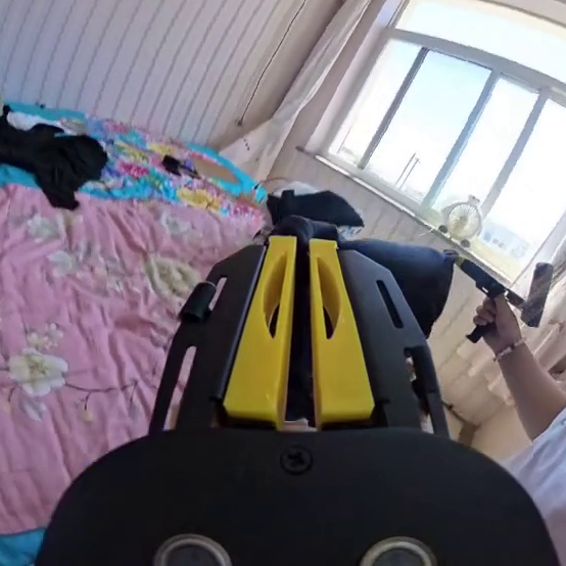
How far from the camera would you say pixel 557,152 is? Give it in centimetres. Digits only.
118.3
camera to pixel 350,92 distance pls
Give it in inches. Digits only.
80.9
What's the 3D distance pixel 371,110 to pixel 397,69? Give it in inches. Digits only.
17.5
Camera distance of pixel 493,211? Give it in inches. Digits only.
60.7
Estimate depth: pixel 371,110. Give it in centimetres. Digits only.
205.6
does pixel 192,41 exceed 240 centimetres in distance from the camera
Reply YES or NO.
NO.
